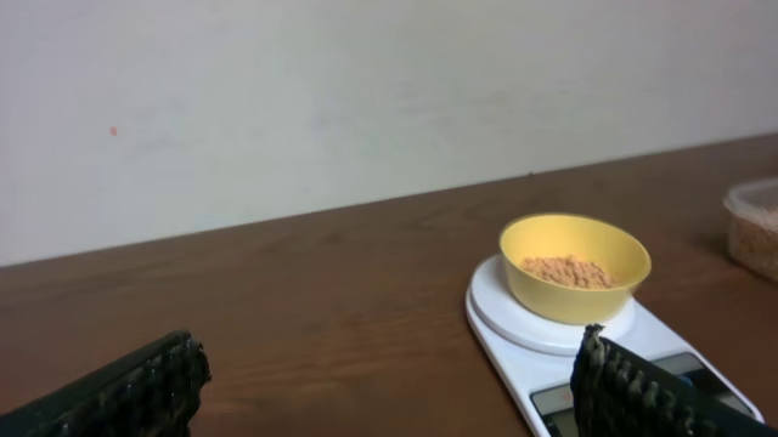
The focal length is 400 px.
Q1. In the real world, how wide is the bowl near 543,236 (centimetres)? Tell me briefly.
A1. The true width of the bowl near 543,236 is 10.9 centimetres.

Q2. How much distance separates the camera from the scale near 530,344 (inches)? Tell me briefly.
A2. The camera is separated from the scale near 530,344 by 12.3 inches.

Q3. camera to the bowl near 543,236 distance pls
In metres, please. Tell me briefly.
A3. Looking through the camera, the bowl near 543,236 is about 0.388 metres away.

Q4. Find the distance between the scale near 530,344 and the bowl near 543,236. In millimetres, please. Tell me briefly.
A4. A string stretched from the scale near 530,344 to the bowl near 543,236 would measure 118 millimetres.

